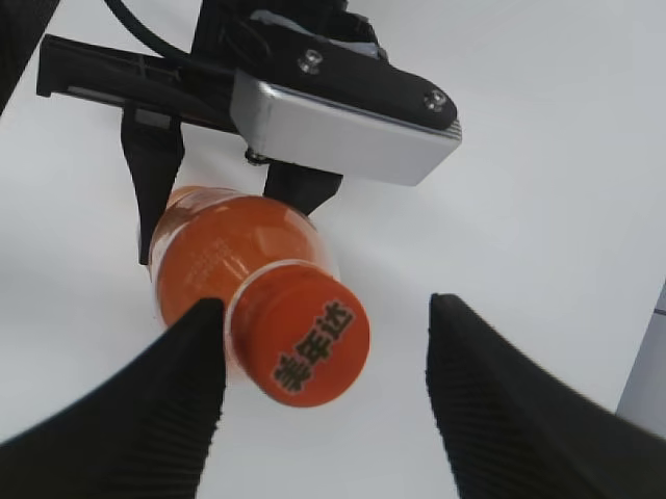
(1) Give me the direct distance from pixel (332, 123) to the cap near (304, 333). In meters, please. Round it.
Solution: Around 0.06 m.
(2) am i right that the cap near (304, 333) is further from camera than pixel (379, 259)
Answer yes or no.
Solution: No.
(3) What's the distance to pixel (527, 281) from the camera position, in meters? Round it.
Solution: Estimated at 0.44 m.
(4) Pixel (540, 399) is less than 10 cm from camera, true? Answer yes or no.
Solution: Yes.
